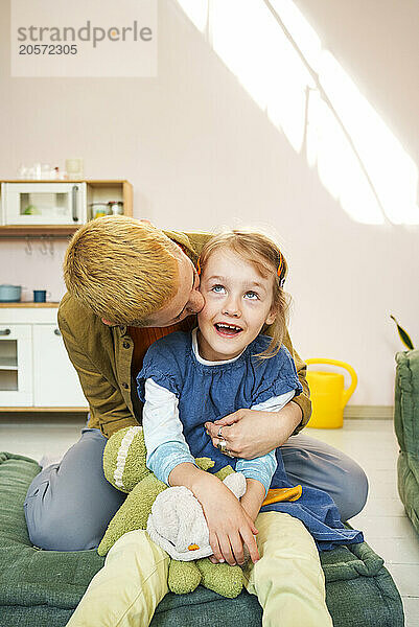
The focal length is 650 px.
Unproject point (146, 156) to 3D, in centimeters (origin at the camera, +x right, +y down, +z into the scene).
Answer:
(-41, -102, 422)

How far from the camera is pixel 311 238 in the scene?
13.9ft

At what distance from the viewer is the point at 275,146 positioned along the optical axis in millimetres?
4215

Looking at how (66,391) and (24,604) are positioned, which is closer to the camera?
(24,604)

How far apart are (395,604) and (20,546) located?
2.65ft

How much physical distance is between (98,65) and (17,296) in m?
1.57

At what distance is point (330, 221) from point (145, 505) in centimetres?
324

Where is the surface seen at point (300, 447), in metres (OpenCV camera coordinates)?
(0.25, 0.37, 1.82)

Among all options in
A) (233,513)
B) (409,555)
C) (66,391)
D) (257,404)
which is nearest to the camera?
(233,513)

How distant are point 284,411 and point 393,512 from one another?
123 centimetres

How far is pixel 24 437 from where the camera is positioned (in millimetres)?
3660

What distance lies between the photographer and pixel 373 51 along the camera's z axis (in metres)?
4.16

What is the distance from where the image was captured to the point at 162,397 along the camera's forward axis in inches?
53.6

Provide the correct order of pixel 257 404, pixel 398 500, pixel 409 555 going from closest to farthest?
1. pixel 257 404
2. pixel 409 555
3. pixel 398 500

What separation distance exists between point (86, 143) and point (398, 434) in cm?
285

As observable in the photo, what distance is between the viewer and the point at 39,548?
159 cm

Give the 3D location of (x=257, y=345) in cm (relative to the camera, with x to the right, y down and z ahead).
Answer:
(11, 7, 152)

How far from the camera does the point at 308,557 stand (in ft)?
3.69

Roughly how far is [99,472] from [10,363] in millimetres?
2358

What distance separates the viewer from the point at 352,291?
425cm

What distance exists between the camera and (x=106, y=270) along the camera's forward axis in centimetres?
120

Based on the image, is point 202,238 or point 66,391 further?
point 66,391

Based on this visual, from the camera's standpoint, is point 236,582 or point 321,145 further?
point 321,145
